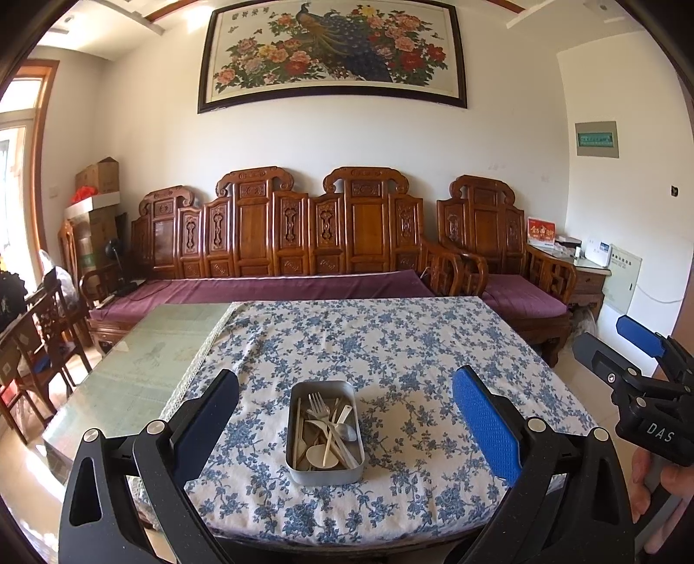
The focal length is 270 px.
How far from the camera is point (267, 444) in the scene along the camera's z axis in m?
0.419

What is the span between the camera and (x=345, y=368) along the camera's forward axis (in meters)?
0.634

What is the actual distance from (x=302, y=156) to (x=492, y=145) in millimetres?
1290

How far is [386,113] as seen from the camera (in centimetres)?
137.0

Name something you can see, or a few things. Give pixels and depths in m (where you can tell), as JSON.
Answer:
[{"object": "blue-flowered cloth", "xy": [382, 347], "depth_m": 0.709}, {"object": "glass-topped table", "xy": [143, 360]}, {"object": "armchair", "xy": [512, 278], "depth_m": 1.499}, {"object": "grey metal tin", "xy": [324, 475], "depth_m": 0.330}]

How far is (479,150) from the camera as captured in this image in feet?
4.737

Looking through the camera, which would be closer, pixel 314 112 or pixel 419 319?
pixel 419 319

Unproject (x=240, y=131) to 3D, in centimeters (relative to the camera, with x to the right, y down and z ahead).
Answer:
(-68.1, -104.9, 138.1)

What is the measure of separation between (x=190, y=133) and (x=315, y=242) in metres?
1.205

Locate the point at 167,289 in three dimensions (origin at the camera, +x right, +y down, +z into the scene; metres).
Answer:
(-1.105, -0.035, 1.377)

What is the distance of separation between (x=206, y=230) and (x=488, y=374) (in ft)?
5.607

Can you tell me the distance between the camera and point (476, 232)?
5.152ft

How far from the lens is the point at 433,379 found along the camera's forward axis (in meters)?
0.585

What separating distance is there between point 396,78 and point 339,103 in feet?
1.355

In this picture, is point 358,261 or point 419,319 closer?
point 419,319

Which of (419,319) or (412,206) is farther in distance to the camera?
(412,206)

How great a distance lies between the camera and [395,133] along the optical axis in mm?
1423

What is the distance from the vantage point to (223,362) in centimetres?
63.5
